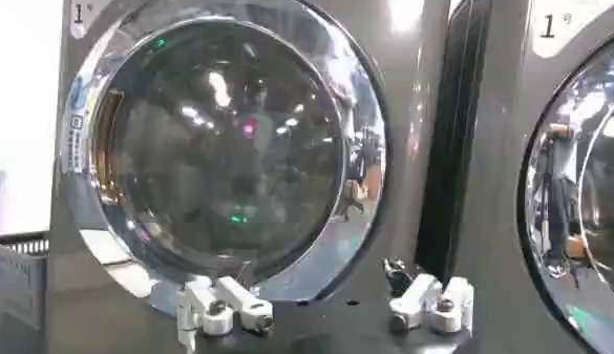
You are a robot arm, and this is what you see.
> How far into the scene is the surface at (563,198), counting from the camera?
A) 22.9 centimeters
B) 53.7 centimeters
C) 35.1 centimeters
B) 53.7 centimeters
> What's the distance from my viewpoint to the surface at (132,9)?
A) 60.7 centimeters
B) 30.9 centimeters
A) 60.7 centimeters
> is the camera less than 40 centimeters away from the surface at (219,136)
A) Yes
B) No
B) No
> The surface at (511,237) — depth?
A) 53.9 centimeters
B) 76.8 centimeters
A) 53.9 centimeters
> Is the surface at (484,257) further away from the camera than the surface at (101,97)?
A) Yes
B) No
B) No
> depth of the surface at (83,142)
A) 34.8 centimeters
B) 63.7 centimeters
B) 63.7 centimeters
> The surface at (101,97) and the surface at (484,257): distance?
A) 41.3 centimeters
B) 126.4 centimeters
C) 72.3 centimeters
C) 72.3 centimeters
